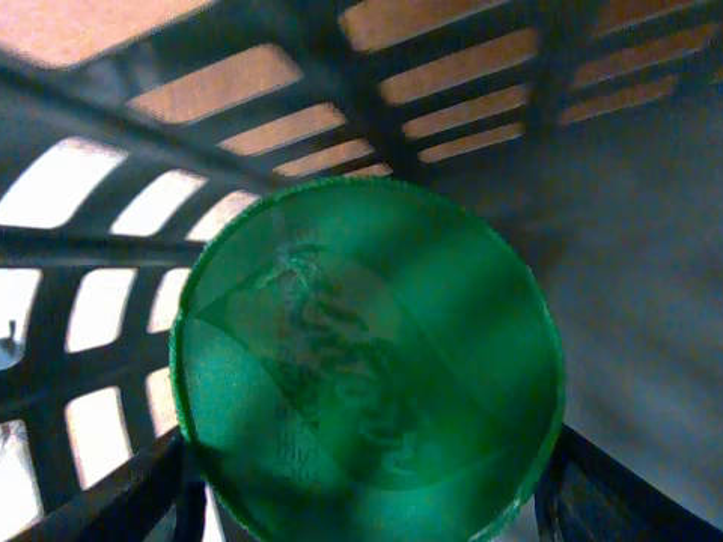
How far off is the surface at (515, 280) from whoever took this picture?
Answer:
About 7.7 centimeters
How far off is the surface at (26, 435) from whoever took this picture?
Answer:
About 9.4 centimeters
How far off is the surface at (628, 425) from whoever took this picture?
Answer:
About 14.8 centimeters
How far off is the surface at (702, 422) from whoever took this picture?
Answer:
About 14.2 centimeters
How far off is the surface at (637, 29) from whoever took this picture?
Answer:
About 8.5 centimeters
How far off is the surface at (336, 318) from whoever took this picture?
Answer:
About 7.8 centimeters
Camera-to-surface at (274, 270) range?
Answer:
About 8.0 centimeters
How far from the surface at (26, 435) is the surface at (628, 425)?
Answer:
About 15.7 centimeters
